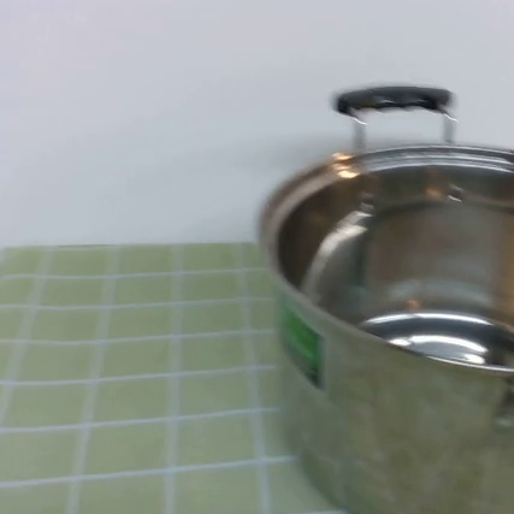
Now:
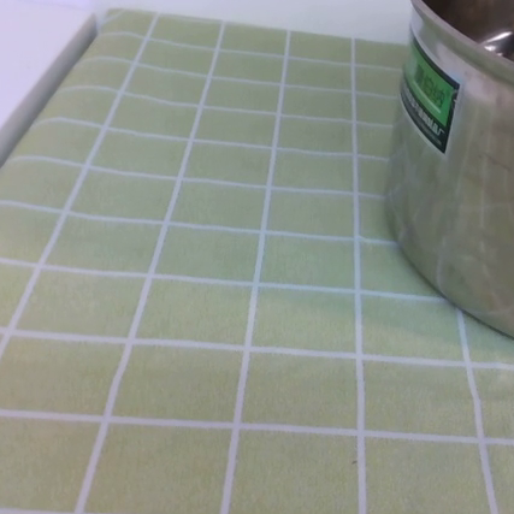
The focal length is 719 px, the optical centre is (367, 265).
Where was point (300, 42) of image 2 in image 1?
[191, 254]
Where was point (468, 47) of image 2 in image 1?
[324, 317]
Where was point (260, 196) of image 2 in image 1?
[166, 430]
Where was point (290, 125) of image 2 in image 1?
[189, 346]
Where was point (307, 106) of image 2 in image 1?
[203, 322]
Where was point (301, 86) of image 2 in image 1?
[196, 301]
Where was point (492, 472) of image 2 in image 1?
out of view
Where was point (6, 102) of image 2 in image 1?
out of view
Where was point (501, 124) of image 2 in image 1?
[362, 373]
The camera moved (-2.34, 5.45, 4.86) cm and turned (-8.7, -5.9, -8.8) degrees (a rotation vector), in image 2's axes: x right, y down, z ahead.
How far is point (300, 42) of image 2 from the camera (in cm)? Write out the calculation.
In image 1: (191, 254)
Lens distortion: small
With the camera's turn undone = (191, 254) rotated by (8.7, 5.9, 8.8) degrees = (278, 124)
Disparity in y = 124 - 42 = 82 px
Pixels from centre = 124 - 265 = -141 px
Depth = (focal length × move down - pixels from centre × move ahead) / disparity = (719 × 5.45 - (-141) × 4.86) / 82 = (3918.55 - (-685.26)) / 82 = 4603.81 / 82 = 56.1 cm
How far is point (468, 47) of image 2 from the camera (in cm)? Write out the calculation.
In image 1: (324, 317)
Lens distortion: small
With the camera's turn undone = (324, 317) rotated by (8.7, 5.9, 8.8) degrees = (399, 206)
Disparity in y = 206 - 47 = 159 px
Pixels from centre = 206 - 265 = -59 px
Depth = (focal length × move down - pixels from centre × move ahead) / disparity = (719 × 5.45 - (-59) × 4.86) / 159 = (3918.55 - (-286.74)) / 159 = 4205.29 / 159 = 26.4 cm
